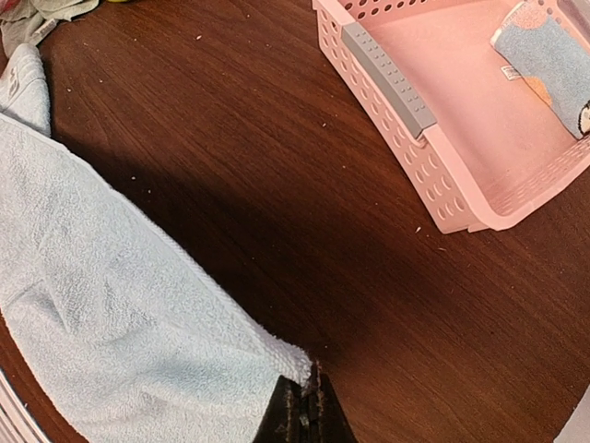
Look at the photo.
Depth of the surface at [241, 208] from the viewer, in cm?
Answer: Somewhere near 22.5 centimeters.
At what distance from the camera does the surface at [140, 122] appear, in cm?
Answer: Roughly 24.4 centimeters from the viewpoint.
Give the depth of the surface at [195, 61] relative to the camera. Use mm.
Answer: Close to 254 millimeters.
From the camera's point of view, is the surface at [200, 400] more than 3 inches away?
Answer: yes
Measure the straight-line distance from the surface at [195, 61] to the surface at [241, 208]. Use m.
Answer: Around 0.151 meters, point to point.
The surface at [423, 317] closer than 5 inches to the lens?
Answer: no
